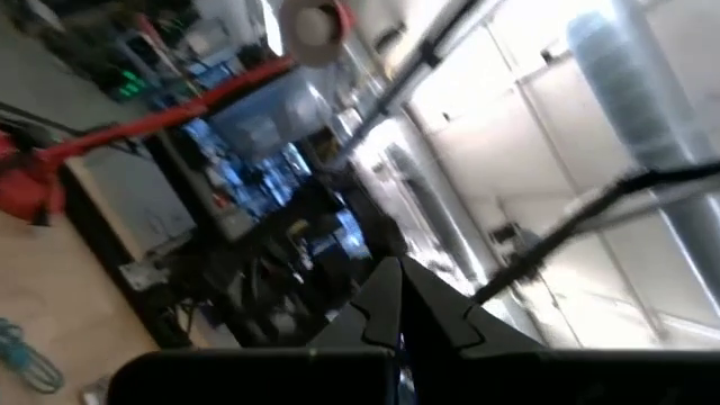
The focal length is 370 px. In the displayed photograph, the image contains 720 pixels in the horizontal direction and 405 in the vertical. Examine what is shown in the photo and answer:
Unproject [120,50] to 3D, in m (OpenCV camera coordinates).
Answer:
(-2.604, -1.680, 3.880)

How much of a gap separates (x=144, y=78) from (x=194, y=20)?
86.6 cm

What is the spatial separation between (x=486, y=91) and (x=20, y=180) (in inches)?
108.47

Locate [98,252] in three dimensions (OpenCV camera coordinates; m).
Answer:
(-0.464, 0.082, 0.633)

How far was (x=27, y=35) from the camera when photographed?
3.263 m

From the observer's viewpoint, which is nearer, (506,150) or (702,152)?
(702,152)

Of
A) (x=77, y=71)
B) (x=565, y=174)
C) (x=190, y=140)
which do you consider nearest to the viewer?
(x=190, y=140)

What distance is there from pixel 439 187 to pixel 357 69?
1.540 m

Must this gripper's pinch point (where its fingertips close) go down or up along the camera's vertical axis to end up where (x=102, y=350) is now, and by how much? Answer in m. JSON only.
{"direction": "down", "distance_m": 0.184}

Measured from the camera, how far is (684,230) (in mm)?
1646

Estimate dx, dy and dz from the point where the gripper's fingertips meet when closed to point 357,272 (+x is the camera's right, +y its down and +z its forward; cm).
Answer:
(-1.7, 6.2, 33.3)

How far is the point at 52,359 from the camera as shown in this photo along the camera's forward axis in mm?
424

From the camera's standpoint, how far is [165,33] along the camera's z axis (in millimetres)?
3998

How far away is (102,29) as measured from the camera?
3697mm

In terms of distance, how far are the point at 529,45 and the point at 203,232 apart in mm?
2157

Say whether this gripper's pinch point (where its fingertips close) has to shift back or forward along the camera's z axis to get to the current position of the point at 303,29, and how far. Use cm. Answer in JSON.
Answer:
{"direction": "forward", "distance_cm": 48.0}

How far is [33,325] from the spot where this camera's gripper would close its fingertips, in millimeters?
525

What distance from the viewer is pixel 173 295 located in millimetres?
684

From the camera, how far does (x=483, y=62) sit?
2584mm

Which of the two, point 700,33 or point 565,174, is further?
point 565,174

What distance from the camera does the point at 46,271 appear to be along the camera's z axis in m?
0.498

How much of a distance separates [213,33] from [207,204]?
402.1 cm

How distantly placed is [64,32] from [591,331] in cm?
583.2

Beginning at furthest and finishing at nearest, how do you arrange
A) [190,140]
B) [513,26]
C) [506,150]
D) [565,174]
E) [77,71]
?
[77,71]
[506,150]
[565,174]
[513,26]
[190,140]

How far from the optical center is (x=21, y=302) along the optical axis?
1.414ft

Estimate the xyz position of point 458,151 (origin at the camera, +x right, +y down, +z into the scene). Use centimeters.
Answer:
(92.3, -53.0, 352.3)

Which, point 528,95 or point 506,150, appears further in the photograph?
point 506,150
